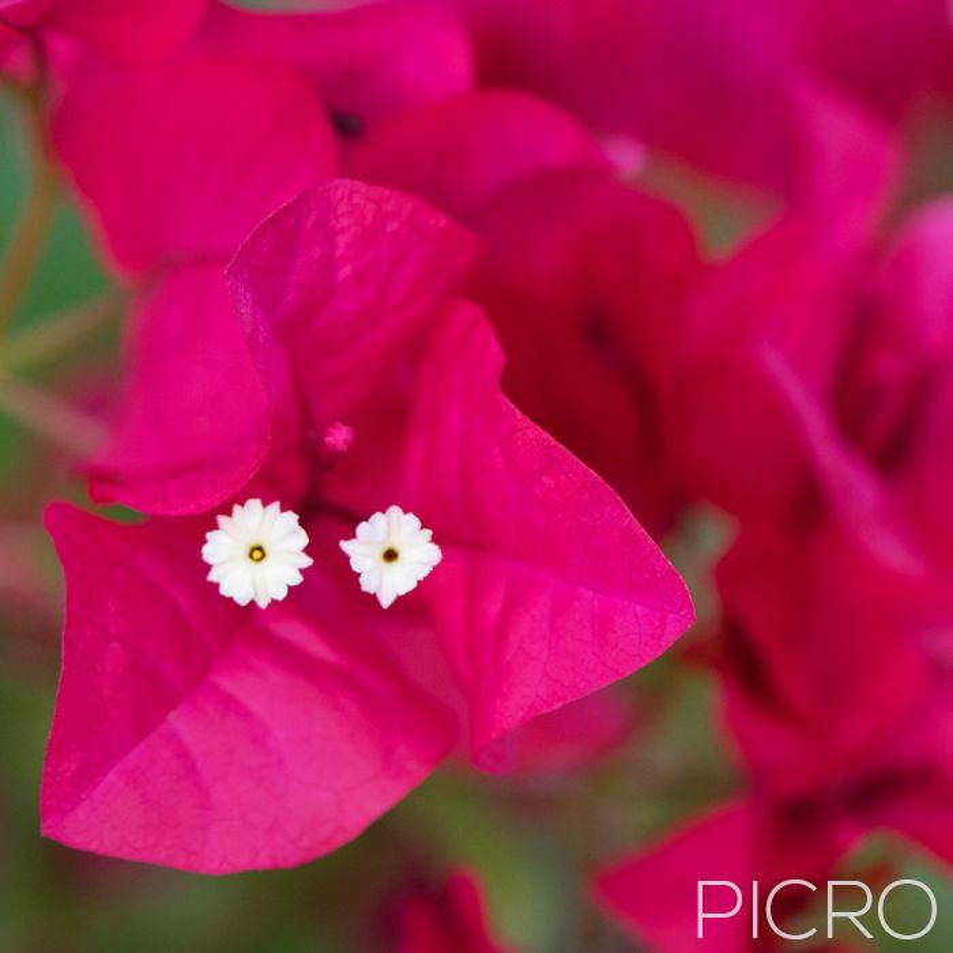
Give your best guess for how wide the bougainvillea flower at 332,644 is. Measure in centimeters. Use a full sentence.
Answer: The bougainvillea flower at 332,644 is roughly 4.1 cm across.
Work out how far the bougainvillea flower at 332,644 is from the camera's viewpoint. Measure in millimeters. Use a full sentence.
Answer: The bougainvillea flower at 332,644 sits 162 mm from the camera.
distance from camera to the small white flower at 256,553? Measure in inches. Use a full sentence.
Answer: The depth of the small white flower at 256,553 is 6.1 in.
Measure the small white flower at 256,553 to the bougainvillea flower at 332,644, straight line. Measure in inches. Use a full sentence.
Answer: A string stretched from the small white flower at 256,553 to the bougainvillea flower at 332,644 would measure 0.4 in.
